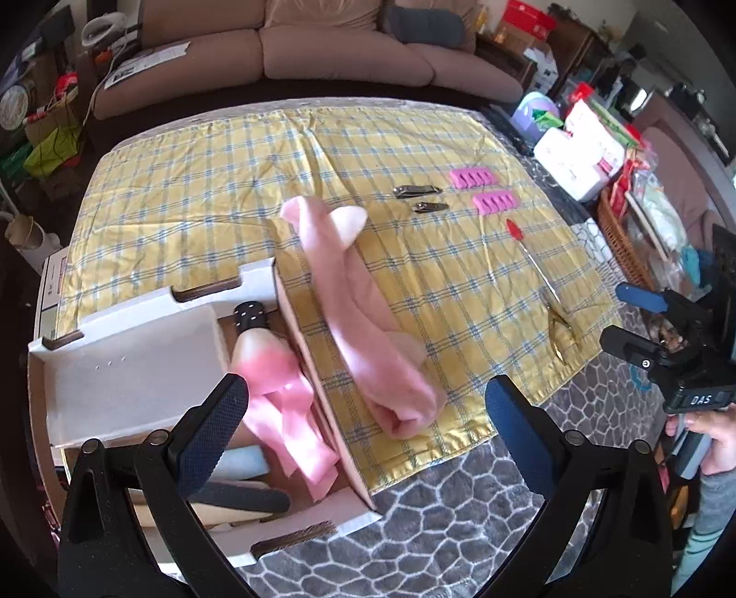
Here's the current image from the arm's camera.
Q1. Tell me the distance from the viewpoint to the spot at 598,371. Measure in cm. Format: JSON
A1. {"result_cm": 28.9}

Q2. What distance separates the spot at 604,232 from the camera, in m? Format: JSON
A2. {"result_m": 0.423}

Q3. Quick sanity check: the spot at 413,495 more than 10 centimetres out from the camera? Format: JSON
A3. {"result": true}

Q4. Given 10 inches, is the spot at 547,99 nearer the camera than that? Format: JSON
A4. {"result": false}

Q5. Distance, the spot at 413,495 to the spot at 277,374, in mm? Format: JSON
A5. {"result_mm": 150}

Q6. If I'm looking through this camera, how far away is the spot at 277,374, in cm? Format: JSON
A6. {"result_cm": 17.9}

